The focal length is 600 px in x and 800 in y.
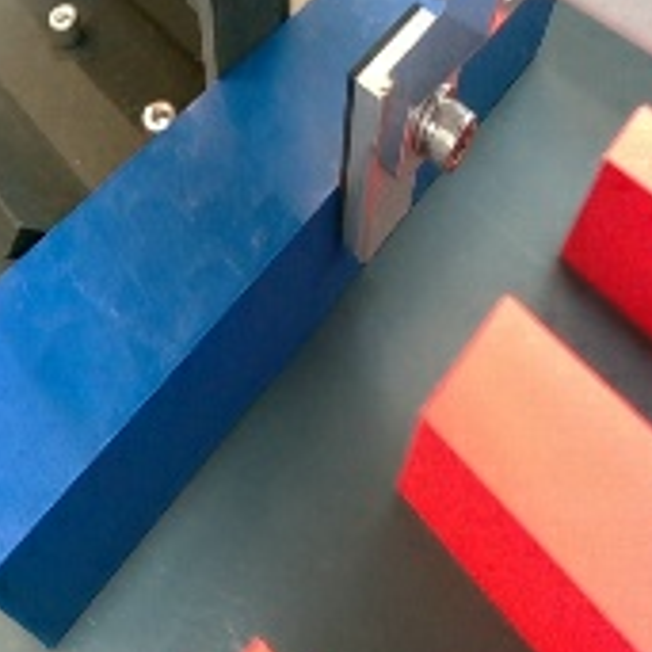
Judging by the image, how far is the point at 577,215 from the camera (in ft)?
0.533

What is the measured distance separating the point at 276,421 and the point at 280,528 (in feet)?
0.065

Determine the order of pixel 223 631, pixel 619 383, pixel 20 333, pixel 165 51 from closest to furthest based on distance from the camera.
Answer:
pixel 20 333 < pixel 223 631 < pixel 619 383 < pixel 165 51

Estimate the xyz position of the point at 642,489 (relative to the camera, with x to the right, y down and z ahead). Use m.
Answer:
(0.057, 0.022, 0.114)

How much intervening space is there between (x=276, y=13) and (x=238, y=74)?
16 millimetres

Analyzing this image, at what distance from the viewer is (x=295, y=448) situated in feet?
0.472

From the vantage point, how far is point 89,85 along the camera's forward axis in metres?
0.179

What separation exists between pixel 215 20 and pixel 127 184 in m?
0.034

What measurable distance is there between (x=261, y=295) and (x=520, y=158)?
4.15 inches

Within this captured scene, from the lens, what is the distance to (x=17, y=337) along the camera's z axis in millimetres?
104

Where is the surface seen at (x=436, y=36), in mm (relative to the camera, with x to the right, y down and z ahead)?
(20, -40, 109)

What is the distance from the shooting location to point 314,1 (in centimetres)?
14.9

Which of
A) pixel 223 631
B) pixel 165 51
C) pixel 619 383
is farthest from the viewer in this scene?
pixel 165 51

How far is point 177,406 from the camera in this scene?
0.112m

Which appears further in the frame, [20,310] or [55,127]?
[55,127]

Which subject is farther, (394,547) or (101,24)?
(101,24)

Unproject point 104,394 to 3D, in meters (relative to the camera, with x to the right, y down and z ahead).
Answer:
(-0.039, 0.009, 0.101)

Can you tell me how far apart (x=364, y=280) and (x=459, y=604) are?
6.6cm

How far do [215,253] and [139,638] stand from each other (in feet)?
0.207

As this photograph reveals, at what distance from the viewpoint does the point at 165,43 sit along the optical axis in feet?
0.619

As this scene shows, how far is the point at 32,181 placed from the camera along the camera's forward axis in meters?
0.139

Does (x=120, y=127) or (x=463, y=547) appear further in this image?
(x=120, y=127)

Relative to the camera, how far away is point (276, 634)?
5.00 inches
